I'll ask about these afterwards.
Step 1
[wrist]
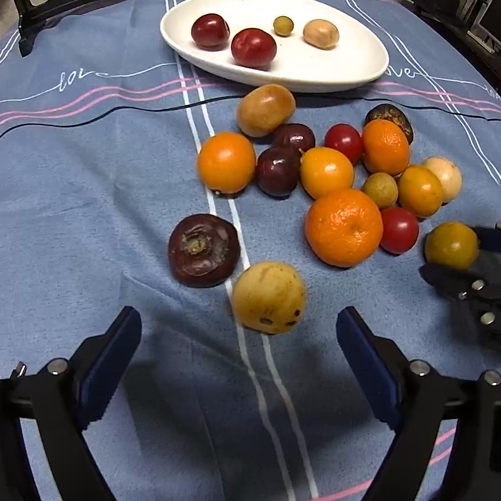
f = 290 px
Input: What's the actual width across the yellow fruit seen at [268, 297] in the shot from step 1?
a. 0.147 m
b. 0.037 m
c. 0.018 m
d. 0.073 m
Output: b
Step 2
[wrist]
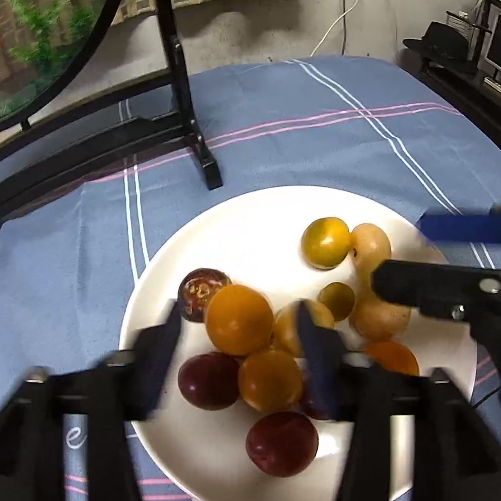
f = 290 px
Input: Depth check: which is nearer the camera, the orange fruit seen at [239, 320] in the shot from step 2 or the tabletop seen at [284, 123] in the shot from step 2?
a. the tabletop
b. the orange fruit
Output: b
